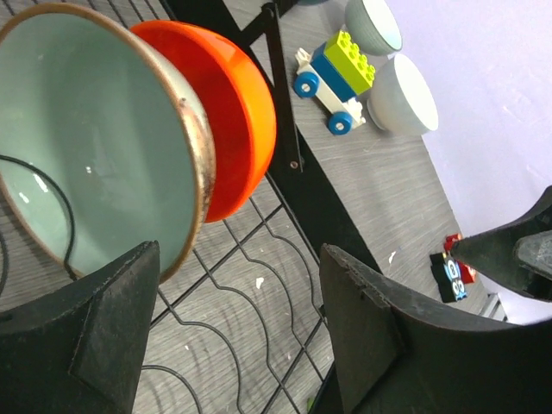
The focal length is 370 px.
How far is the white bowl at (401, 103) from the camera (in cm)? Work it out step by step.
Actual size ≈ 10.4 cm
Edges: (382, 66), (415, 133)
Size in the image = √((415 - 382)² + (133 - 66)²) = 75 px
Distance from the camera = focal length × actual size / size in the image = 370 × 10.4 / 75 = 51.3 cm
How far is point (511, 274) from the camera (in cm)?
29.5
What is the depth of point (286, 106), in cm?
26.9
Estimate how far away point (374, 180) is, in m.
0.492
